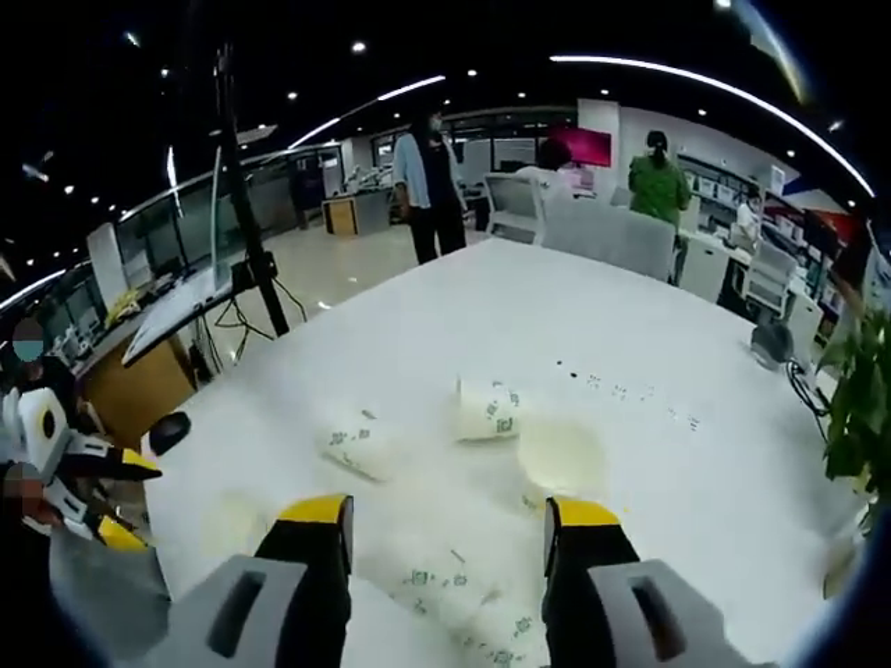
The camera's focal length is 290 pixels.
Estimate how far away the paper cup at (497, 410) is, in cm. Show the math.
Actual span: about 6.5 cm
Edges: (457, 409), (520, 411)
Span in the image = sqrt((520 - 457)^2 + (411 - 409)^2) = 63 px
Depth = focal length * actual span / span in the image = 290 * 6.5 / 63 = 29.9 cm
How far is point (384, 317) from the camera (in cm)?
56.6
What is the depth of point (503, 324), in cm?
51.9
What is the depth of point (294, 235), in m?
5.265
